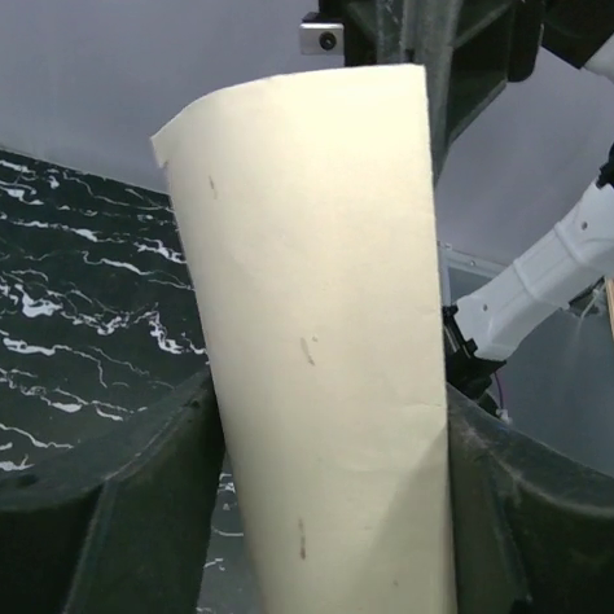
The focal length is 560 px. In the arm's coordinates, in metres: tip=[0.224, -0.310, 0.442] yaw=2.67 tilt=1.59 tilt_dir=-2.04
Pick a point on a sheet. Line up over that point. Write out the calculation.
Sheet: at (293, 154)
Spot straight below the gripper: (317, 375)
Gap right in the image: about -0.024 m
Gap up in the image: about -0.004 m
Image right, in the arm's axes = (cos(yaw), sin(yaw)) = (cos(2.67), sin(2.67)) = (-0.891, 0.454)
Image up, in the arm's axes = (-sin(yaw), cos(yaw)) = (-0.454, -0.891)
Move = gap right * image right + gap up * image up = -0.024 * (-0.891, 0.454) + (-0.004) * (-0.454, -0.891) = (0.023, -0.007) m
Goal = tip + move = (0.224, -0.310) + (0.023, -0.007) = (0.247, -0.317) m
Length of the move = sqrt(0.023^2 + (-0.007)^2) = 0.024 m
Lined up before the move (within 0.02 m)? 0.024 >= 0.02, so no
